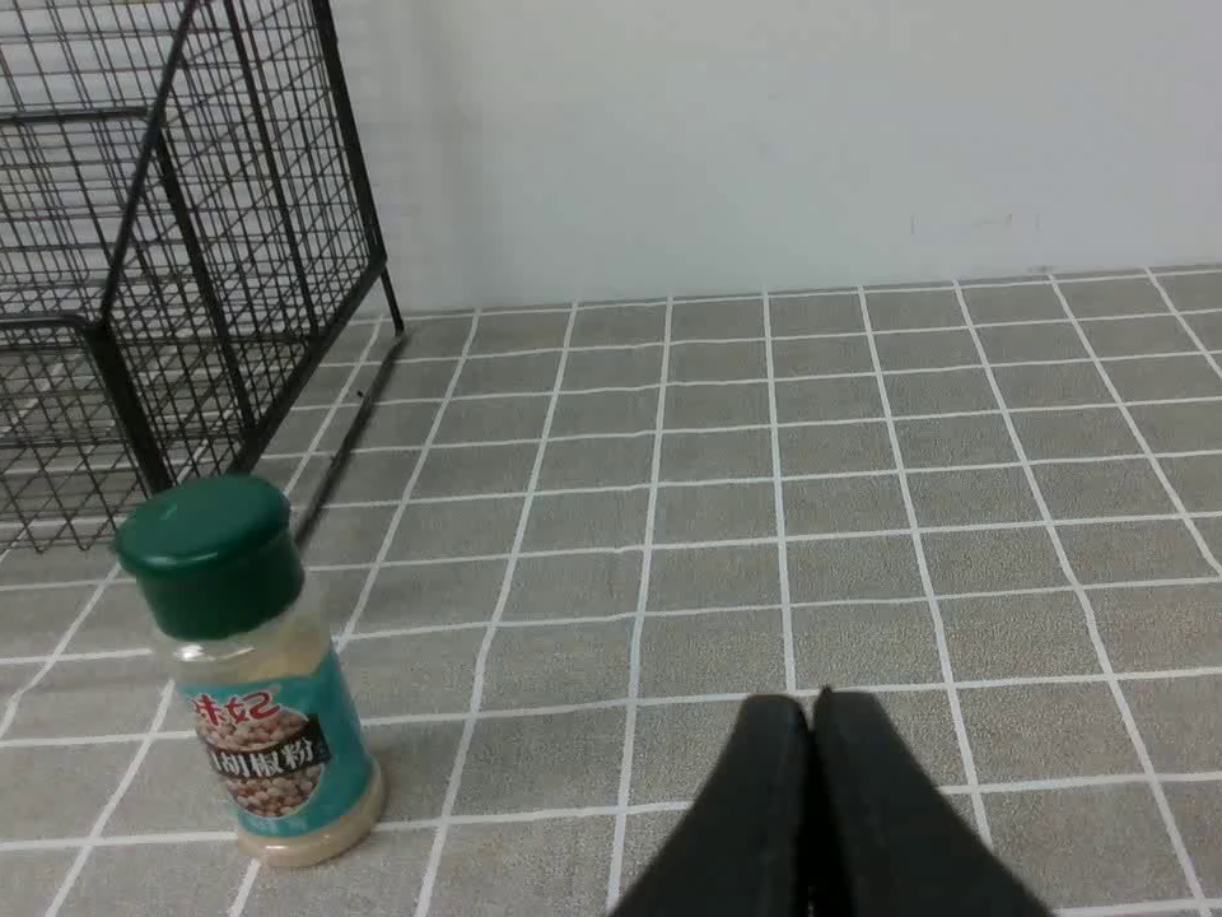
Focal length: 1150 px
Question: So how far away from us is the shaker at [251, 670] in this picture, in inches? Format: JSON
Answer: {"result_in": 10}

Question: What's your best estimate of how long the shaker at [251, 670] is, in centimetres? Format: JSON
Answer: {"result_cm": 10}

